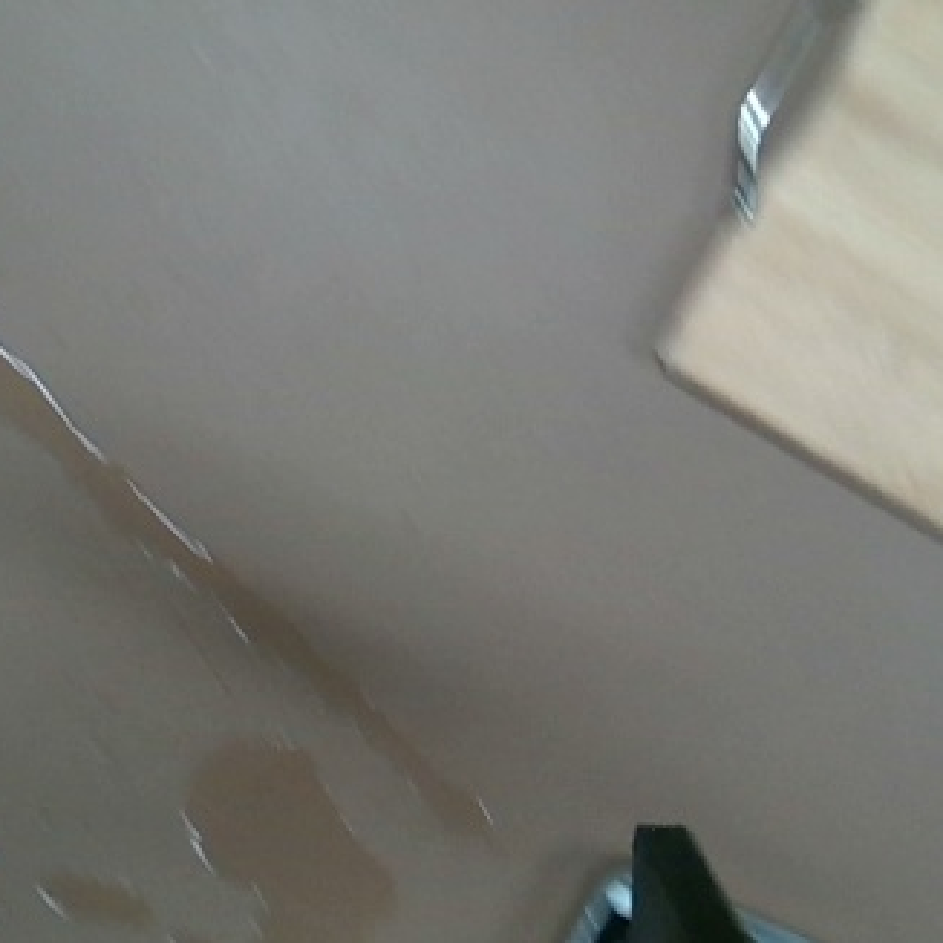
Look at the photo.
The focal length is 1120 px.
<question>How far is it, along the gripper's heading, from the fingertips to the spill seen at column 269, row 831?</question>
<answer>about 271 mm</answer>
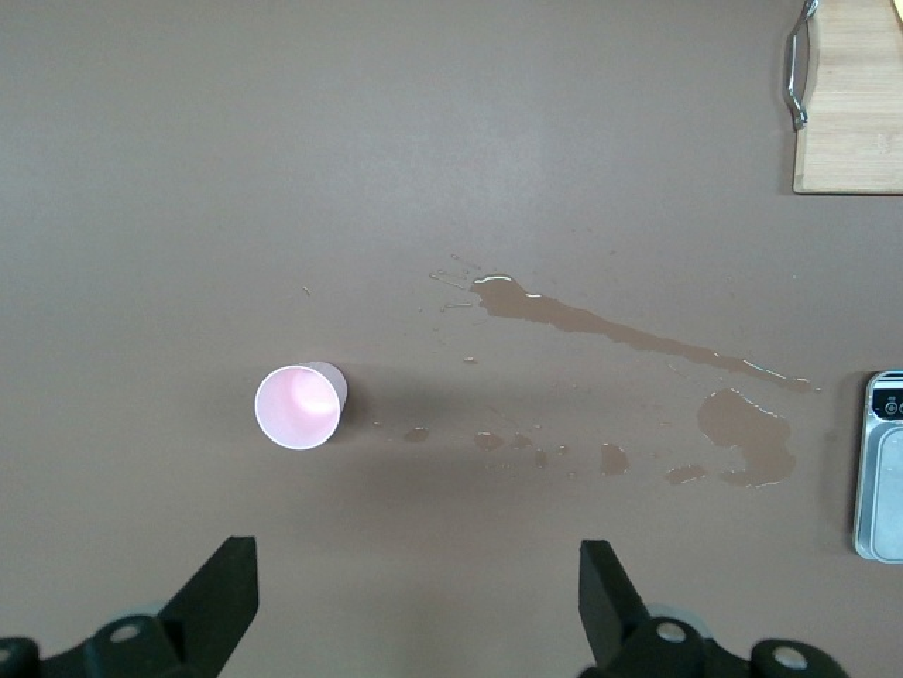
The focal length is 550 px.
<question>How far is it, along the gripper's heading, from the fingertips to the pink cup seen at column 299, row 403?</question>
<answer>about 388 mm</answer>
